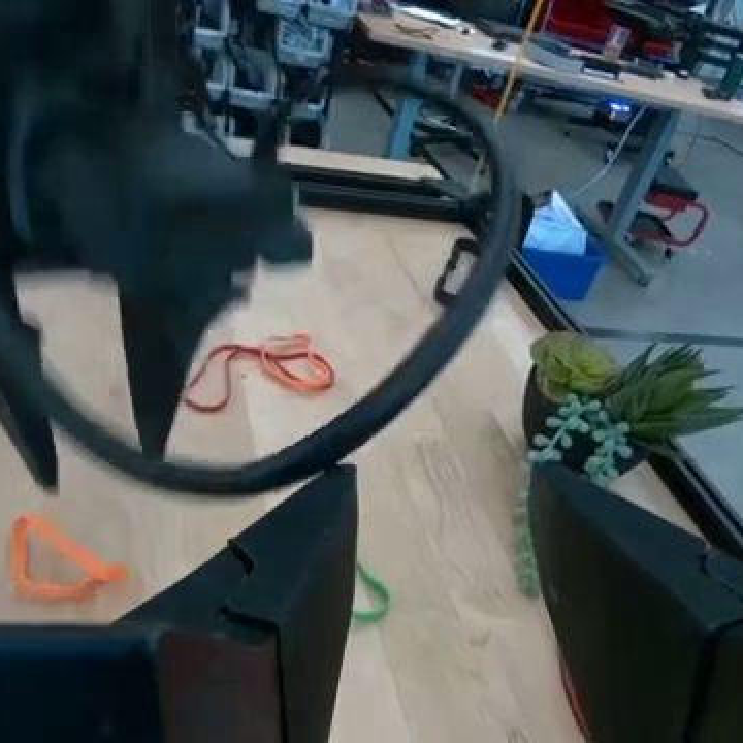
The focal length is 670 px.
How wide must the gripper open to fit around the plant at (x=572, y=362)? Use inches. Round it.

2 inches

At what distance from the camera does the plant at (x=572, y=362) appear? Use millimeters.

450 millimeters

